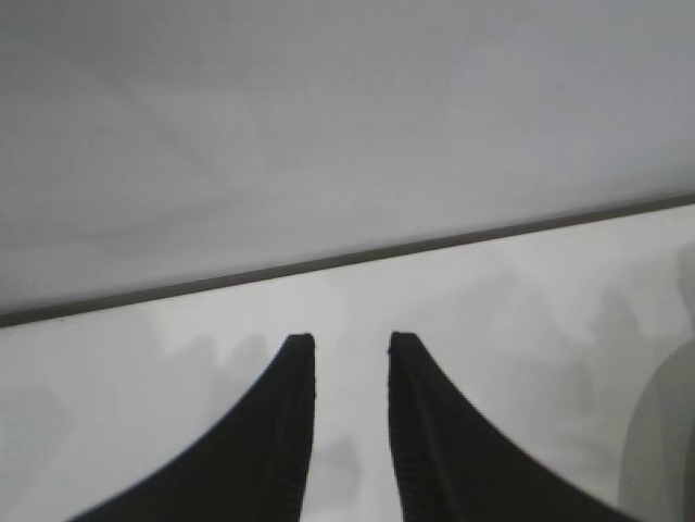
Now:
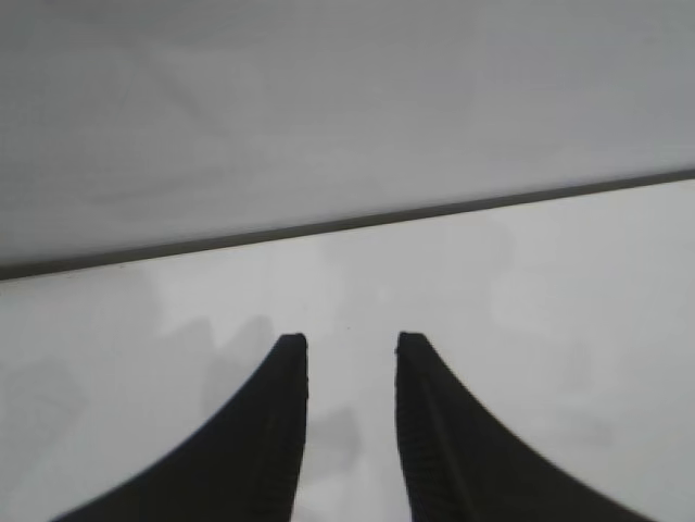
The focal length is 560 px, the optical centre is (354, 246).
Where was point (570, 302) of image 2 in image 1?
[530, 337]
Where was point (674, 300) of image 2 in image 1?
[638, 331]
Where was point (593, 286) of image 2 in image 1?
[553, 320]
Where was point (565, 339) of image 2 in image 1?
[525, 376]
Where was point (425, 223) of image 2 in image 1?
[378, 262]
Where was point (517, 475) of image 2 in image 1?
on the gripper
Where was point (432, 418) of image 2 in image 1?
on the gripper
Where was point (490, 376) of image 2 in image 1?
hidden
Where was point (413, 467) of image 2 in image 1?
on the gripper
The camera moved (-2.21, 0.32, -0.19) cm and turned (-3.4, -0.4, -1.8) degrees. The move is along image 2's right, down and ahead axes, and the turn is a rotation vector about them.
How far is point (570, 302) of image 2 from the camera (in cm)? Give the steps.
Same point in image 1: (530, 337)
Lens distortion: small
Corrected for the turn = (530, 337) rotated by (3.4, 0.4, 1.8) degrees = (530, 309)
Disparity in x = 530 - 570 = -40 px
Pixels from centre = 530 - 354 = 176 px
Depth = (focal length × move right - pixels from centre × move ahead) / disparity = (560 × (-2.21) - 176 × (-0.19)) / (-40) = (-1237.6 - (-33.44)) / (-40) = -1204.16 / (-40) = 30.1 cm
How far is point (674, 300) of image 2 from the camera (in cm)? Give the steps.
Same point in image 1: (638, 331)
Lens distortion: small
Corrected for the turn = (638, 331) rotated by (3.4, 0.4, 1.8) degrees = (638, 306)
Disparity in x = 638 - 674 = -36 px
Pixels from centre = 638 - 354 = 284 px
Depth = (focal length × move right - pixels from centre × move ahead) / disparity = (560 × (-2.21) - 284 × (-0.19)) / (-36) = (-1237.6 - (-53.96)) / (-36) = -1183.64 / (-36) = 32.9 cm
